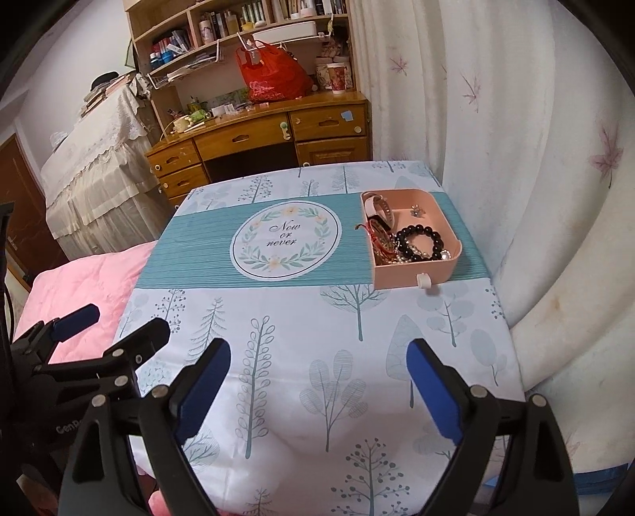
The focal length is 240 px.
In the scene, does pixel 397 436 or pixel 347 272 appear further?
pixel 347 272

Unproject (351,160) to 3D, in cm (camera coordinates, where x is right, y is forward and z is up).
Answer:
(15.8, 106.0, 53.9)

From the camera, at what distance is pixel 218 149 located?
3.295ft

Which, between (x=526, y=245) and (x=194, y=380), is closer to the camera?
(x=194, y=380)

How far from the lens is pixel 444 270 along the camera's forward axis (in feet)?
0.964

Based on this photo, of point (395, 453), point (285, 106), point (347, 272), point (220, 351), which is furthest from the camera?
point (285, 106)

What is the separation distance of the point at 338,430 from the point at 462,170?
437 mm

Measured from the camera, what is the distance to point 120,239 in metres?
1.277

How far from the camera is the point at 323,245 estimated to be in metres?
0.392

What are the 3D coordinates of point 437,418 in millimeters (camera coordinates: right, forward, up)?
(46, 74, -57)

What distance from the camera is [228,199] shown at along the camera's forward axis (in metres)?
0.539

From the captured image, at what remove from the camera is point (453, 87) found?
0.869ft

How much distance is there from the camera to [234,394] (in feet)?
0.851

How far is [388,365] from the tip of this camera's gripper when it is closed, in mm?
167

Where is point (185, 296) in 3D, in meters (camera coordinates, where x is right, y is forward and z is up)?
(-0.226, 0.368, -0.040)

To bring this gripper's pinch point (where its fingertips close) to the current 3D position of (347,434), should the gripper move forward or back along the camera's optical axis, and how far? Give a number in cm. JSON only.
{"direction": "forward", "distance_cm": 8.8}

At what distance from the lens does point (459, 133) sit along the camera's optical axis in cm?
31.0

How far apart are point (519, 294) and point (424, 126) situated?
1.726 ft

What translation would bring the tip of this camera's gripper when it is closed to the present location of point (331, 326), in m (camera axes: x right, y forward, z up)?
(0.015, 0.172, -0.031)

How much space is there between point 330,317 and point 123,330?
38.8 cm

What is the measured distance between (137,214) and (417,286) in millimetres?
1528

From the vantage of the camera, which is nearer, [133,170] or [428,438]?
[428,438]

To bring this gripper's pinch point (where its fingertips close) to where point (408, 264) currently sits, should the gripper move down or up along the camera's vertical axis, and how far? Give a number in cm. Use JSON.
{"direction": "up", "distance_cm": 4.7}

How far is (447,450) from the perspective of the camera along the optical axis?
0.182m

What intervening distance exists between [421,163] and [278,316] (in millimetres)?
506

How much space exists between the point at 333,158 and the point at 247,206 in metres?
0.717

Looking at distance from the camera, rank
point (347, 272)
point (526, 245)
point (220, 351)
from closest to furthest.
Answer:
point (220, 351)
point (526, 245)
point (347, 272)
